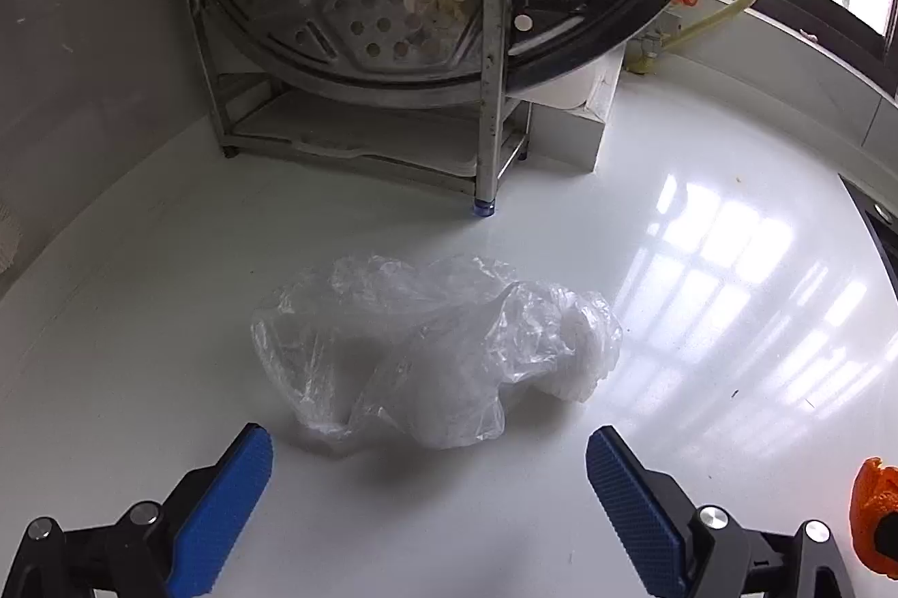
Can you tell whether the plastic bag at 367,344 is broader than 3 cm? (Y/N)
Y
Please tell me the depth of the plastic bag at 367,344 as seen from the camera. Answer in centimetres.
Roughly 14.3 cm
